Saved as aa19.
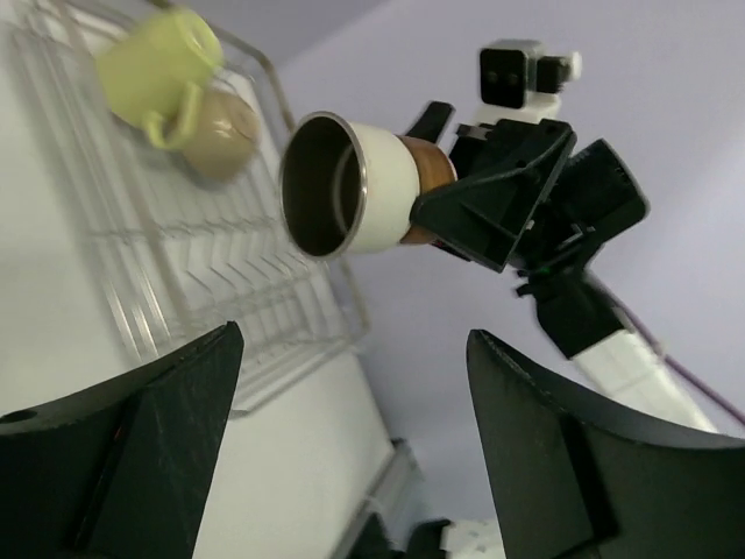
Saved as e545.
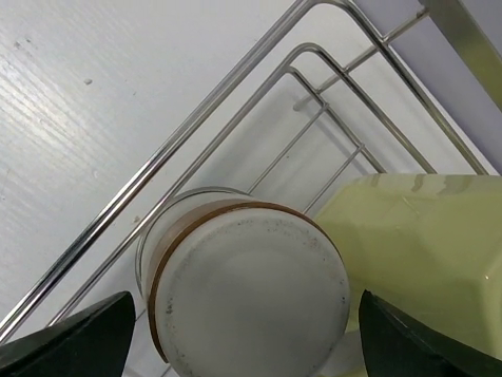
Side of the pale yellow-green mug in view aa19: left.
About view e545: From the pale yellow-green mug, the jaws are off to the left as seen in the photo.
